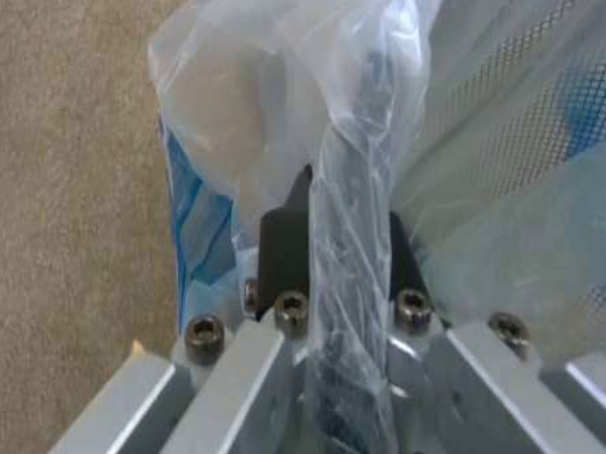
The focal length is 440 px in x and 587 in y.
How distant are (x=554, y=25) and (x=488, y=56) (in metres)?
0.03

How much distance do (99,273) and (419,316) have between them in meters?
0.28

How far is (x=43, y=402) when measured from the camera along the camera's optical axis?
295mm

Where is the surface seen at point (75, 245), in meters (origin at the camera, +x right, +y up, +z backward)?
(-0.167, -0.010, -0.315)

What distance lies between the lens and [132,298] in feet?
1.08

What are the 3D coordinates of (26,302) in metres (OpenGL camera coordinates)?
(-0.192, -0.039, -0.296)

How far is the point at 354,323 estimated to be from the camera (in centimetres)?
10.1

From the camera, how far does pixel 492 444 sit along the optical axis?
8.0 cm

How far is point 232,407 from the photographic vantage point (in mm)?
75

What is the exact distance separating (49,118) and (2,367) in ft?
0.44

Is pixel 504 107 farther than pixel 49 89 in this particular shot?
No

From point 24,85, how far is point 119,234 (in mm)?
106

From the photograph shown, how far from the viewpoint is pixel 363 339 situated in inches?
3.93

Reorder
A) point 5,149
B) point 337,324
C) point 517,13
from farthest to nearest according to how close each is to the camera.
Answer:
point 5,149, point 517,13, point 337,324

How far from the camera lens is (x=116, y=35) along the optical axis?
13.63 inches

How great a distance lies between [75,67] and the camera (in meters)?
0.33

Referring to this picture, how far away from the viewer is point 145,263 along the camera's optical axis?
1.111 feet

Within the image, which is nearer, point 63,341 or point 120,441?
point 120,441

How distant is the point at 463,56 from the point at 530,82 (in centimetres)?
3.5

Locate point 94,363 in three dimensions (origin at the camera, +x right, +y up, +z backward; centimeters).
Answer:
(-15.1, -7.4, -31.3)

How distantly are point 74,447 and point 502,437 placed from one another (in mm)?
71

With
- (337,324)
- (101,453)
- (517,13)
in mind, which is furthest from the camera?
(517,13)

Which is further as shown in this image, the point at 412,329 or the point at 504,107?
the point at 504,107
